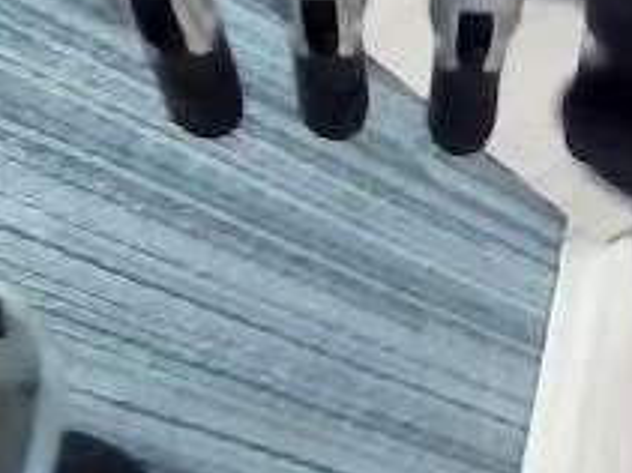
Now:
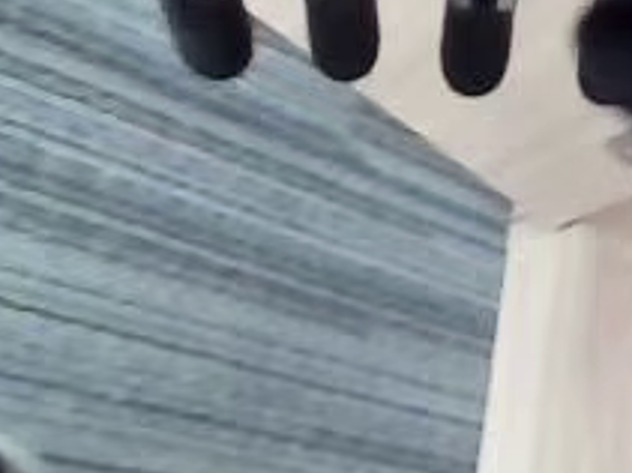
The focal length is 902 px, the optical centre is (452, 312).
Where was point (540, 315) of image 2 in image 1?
[589, 322]
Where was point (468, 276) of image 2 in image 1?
[518, 285]
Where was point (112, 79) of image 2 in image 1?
hidden
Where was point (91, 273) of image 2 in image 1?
[174, 247]
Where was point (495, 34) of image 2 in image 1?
moved
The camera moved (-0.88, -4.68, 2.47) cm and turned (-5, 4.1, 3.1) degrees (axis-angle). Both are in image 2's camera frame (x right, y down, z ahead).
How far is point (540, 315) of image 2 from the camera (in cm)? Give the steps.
Match in image 1: (589, 322)
Lens distortion: small
Corrected for the turn = (589, 322) rotated by (5, -4.1, -3.1) degrees = (522, 238)
Parallax in y = 238 - 315 = -77 px
Pixels from centre = 238 - 312 = -74 px
Depth = (focal length · move down - pixels from centre · move ahead) / parallax = (902 · (-4.68) - (-74) · 2.47) / (-77) = (-4221.36 - (-182.78)) / (-77) = -4038.58 / (-77) = 52.4 cm
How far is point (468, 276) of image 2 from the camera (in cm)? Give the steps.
Match in image 1: (518, 285)
Lens distortion: small
Corrected for the turn = (518, 285) rotated by (5, -4.1, -3.1) degrees = (450, 204)
Parallax in y = 204 - 276 = -72 px
Pixels from centre = 204 - 312 = -108 px
Depth = (focal length · move down - pixels from centre · move ahead) / parallax = (902 · (-4.68) - (-108) · 2.47) / (-72) = (-4221.36 - (-266.76)) / (-72) = -3954.6 / (-72) = 54.9 cm
